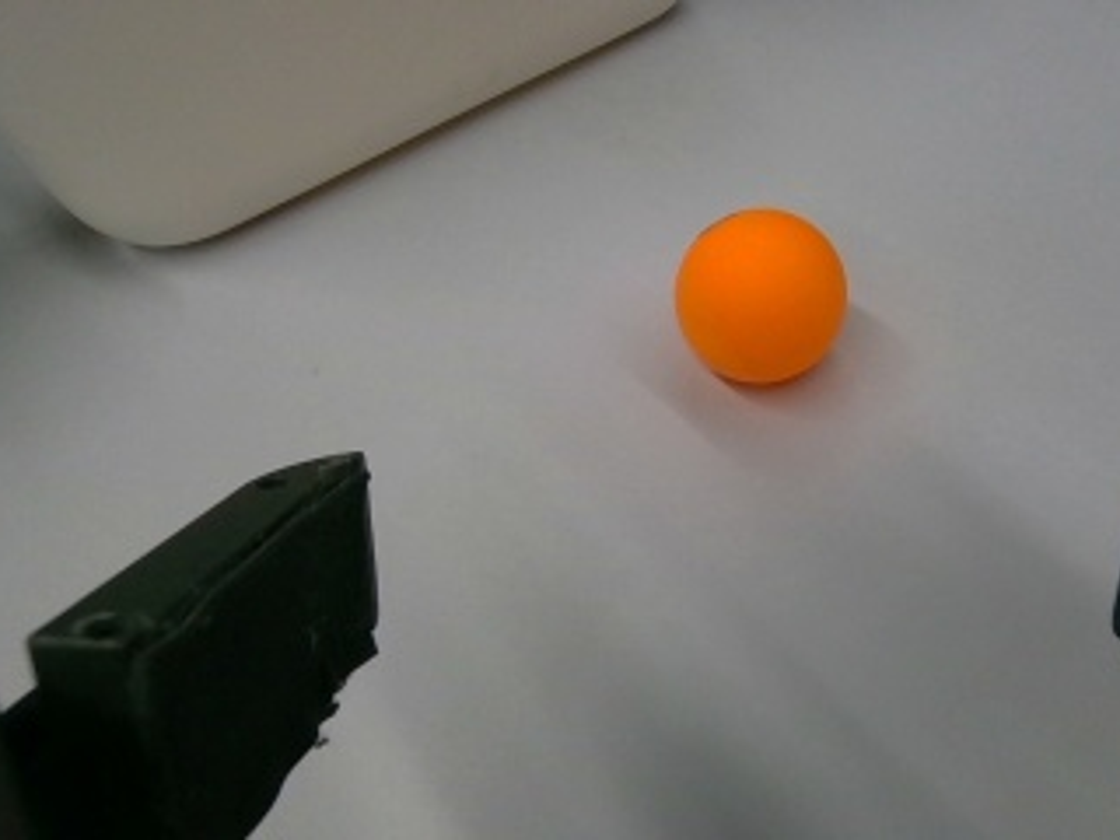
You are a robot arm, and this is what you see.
teleop here, will the small orange ball at (761, 295) fit between the pads at 9 centimeters open? True or false?
True.
Quick one: depth of the bin at (274, 89)? A rough figure will do. Reply in plain English.
22 centimeters from the camera.
If I'm looking through this camera, how far away is the small orange ball at (761, 295)? A rough figure will do. Reply in plain English.
That's 16 centimeters.
